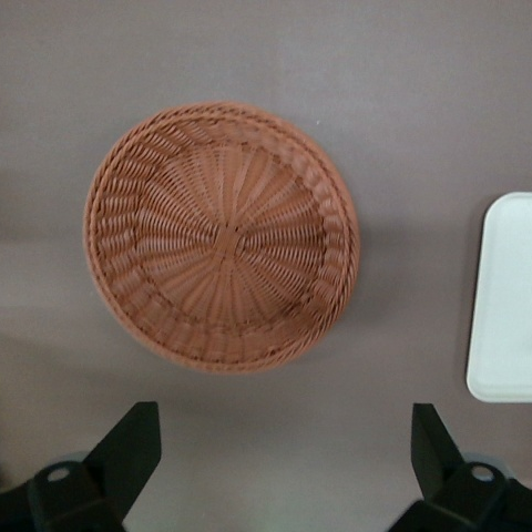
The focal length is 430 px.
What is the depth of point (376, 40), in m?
0.448
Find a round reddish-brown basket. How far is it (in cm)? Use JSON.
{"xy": [223, 241], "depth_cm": 49.5}
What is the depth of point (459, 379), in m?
0.554
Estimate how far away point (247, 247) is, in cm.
49.4
